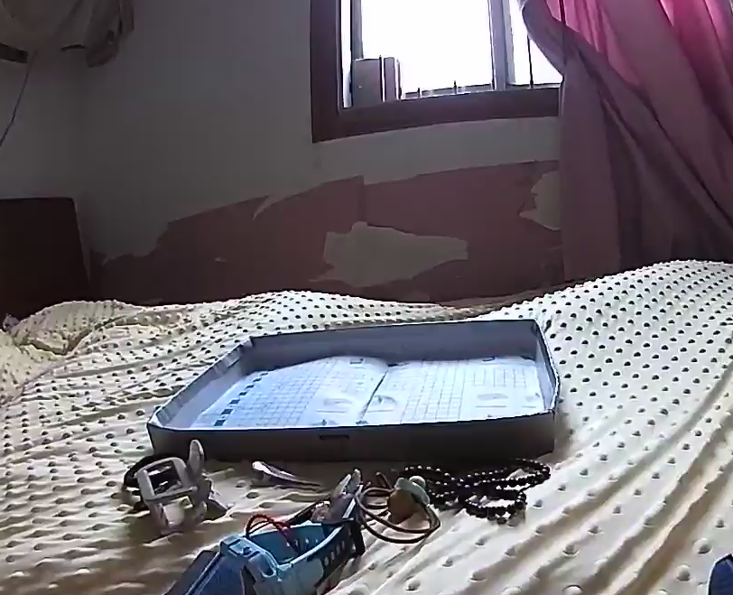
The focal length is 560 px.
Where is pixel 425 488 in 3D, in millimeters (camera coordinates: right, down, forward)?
(36, 122, 342)

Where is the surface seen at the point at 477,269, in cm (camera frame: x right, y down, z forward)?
(27.1, -7.1, 136.3)

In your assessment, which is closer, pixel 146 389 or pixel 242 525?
pixel 242 525

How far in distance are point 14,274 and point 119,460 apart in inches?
49.49

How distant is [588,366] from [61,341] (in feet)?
3.033

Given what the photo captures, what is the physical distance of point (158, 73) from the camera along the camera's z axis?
1587 millimetres

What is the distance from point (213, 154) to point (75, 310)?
2.148 ft

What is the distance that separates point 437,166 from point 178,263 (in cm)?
81.0

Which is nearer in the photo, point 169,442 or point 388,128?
point 169,442

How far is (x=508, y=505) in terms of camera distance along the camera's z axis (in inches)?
11.12

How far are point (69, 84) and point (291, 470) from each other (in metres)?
1.802

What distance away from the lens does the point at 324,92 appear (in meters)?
1.440

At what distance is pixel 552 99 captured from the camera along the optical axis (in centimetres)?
127.2

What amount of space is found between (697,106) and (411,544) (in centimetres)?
118.8

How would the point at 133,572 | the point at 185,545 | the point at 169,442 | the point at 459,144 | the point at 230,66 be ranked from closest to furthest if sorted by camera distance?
the point at 133,572 < the point at 185,545 < the point at 169,442 < the point at 459,144 < the point at 230,66

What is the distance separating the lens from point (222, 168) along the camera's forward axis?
1549 millimetres

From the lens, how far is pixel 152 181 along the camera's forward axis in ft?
5.326

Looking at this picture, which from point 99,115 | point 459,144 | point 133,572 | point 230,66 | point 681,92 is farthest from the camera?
point 99,115

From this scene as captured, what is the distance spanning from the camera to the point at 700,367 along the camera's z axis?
431mm

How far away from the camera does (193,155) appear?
1572 millimetres

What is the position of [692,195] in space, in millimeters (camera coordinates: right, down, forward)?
(731, -266, 1114)

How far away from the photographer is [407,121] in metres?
1.385

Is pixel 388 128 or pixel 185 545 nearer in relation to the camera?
pixel 185 545
